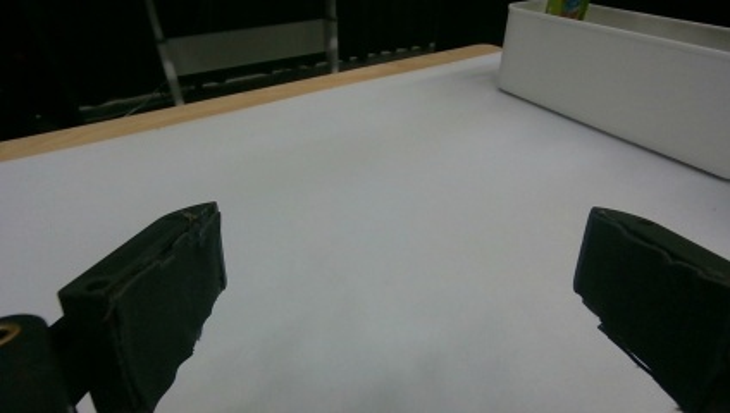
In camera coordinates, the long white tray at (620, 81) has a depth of 13.7 in.
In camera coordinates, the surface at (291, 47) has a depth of 69.6 in.
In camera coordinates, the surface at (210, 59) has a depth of 63.5 in.
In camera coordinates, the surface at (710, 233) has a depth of 10.4 in.
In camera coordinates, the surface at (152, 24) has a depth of 54.8 in.
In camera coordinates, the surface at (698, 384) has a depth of 2.5 in.
